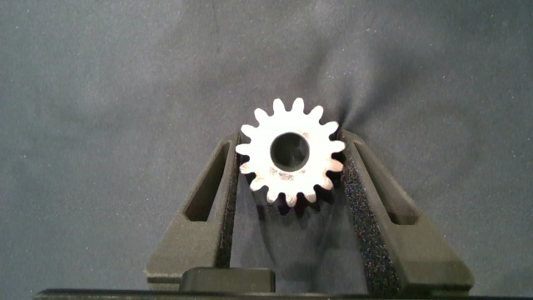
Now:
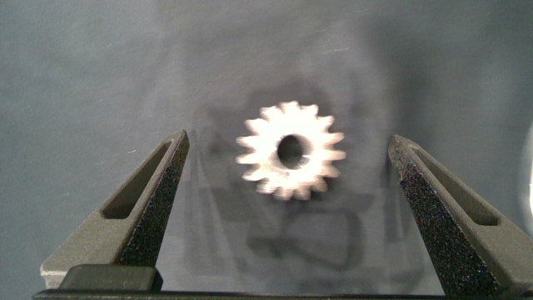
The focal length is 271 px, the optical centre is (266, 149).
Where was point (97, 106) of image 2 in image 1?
[111, 157]
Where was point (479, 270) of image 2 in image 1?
on the gripper
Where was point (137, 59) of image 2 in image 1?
[145, 108]
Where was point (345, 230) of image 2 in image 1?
hidden
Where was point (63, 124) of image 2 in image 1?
[82, 178]
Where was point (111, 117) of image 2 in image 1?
[124, 167]
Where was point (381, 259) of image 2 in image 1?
out of view
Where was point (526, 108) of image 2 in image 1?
out of view
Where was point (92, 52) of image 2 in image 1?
[103, 106]
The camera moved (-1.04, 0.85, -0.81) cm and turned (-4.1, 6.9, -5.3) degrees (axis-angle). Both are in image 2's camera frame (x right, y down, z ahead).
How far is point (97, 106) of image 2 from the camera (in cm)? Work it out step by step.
In image 1: (111, 157)
Lens distortion: small
Without the rotation = (111, 157) rotated by (4.1, -6.9, 5.3) degrees = (65, 120)
Shift in x = 65 - 97 = -32 px
Pixels from centre = 65 - 266 = -201 px
Depth = (focal length * move right - pixels from centre * move ahead) / shift = (271 * (-1.04) - (-201) * (-0.81)) / (-32) = (-281.84 - 162.81) / (-32) = -444.65 / (-32) = 13.9 cm
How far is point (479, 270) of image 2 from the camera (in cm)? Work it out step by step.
In image 1: it moves with the camera, so can't triangulate
Depth: about 7.0 cm
